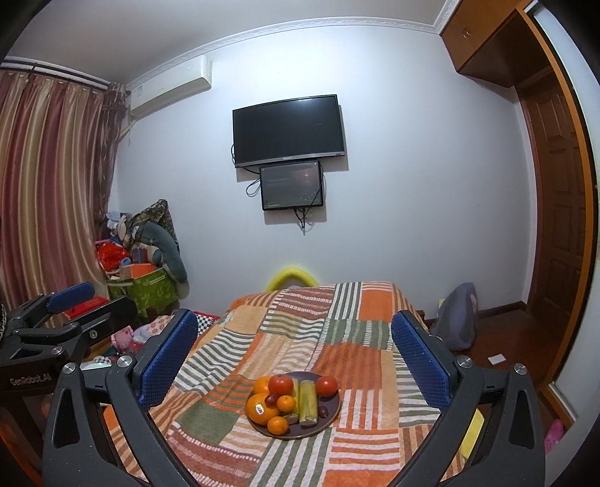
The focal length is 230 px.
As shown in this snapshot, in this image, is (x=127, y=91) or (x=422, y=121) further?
(x=127, y=91)

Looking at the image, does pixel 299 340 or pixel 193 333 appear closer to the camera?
pixel 193 333

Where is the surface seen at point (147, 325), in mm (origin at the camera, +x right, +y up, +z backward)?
(-807, -427, -1055)

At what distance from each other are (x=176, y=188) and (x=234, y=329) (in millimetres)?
1387

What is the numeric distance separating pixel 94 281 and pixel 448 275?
264.0 cm

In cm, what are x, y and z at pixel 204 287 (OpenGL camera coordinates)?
(-69.9, -30.6, -173.0)

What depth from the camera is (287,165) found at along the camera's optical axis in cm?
138.7

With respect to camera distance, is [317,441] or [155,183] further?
[155,183]

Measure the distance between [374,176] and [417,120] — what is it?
1.799ft

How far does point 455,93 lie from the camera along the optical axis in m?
1.121

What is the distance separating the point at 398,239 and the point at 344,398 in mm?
1241

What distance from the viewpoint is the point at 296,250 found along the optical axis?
1556 mm

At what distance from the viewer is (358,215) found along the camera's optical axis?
1444 mm

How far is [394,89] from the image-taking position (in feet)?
4.015

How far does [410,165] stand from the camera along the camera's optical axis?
131.7 centimetres

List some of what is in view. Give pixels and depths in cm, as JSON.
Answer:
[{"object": "dark round plate", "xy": [330, 419], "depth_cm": 33.4}, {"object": "grey backpack", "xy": [455, 318], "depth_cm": 116.5}, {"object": "patchwork-covered table", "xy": [356, 337], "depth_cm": 60.2}]

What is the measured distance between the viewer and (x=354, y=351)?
0.561m

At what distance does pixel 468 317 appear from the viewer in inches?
44.21
